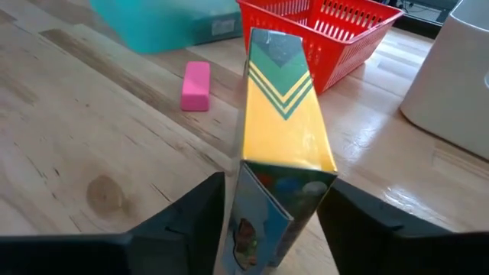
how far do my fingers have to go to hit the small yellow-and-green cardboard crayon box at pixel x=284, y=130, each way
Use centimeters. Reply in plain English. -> Getting the fingertips onto the small yellow-and-green cardboard crayon box requires moving 0.0 centimeters right, 3.2 centimeters up and 2.4 centimeters back.
